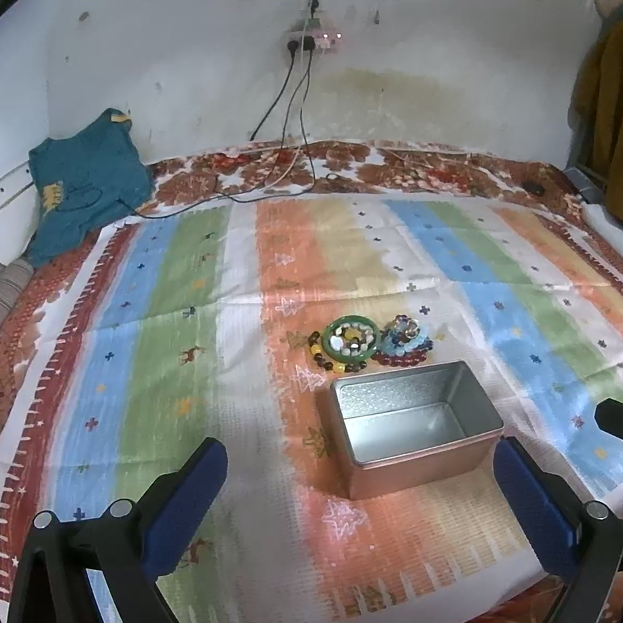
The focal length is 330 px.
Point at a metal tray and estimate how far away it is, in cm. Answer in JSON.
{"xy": [403, 428], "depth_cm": 33.5}
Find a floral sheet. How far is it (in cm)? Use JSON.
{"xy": [196, 312], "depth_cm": 42.2}
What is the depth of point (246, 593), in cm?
19.5
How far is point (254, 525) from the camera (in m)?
0.242
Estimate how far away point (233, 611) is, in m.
0.181
